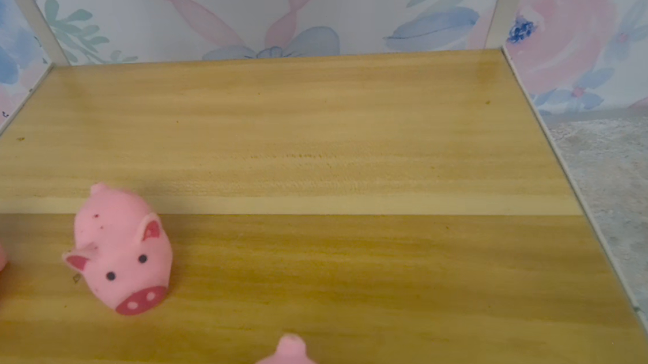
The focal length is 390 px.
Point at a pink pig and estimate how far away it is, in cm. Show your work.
Position in the image: (121, 256)
Edges: (74, 225), (169, 277)
Apparent size = sqrt((169 - 74)^2 + (277 - 225)^2) = 108 px
True size ≈ 3.9 cm
Distance = focal length * true size / apparent size = 390 * 3.9 / 108 = 14.1 cm
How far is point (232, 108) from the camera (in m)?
0.217
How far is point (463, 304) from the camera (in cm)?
13.5
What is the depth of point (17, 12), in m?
0.364
